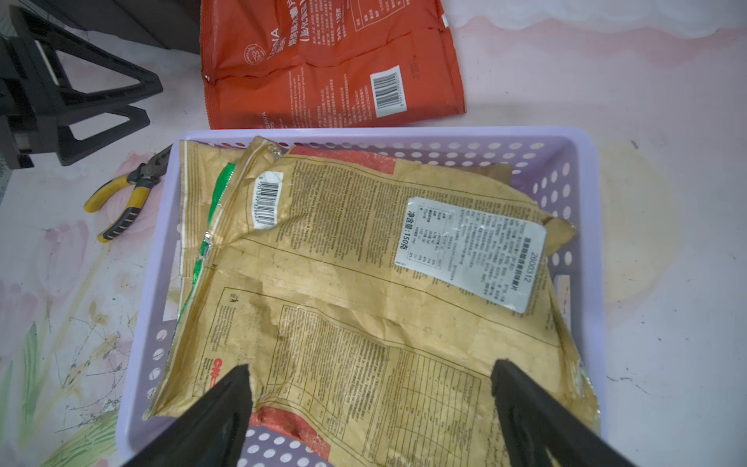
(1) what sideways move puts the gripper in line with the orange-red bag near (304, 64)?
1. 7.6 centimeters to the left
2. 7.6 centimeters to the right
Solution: 1
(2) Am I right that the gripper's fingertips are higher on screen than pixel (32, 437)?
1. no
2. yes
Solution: 2
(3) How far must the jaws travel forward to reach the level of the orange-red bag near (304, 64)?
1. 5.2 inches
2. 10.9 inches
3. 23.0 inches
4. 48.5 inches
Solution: 2
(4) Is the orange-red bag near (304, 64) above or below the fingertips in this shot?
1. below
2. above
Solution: 2
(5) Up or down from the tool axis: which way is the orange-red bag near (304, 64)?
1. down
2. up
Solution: 2
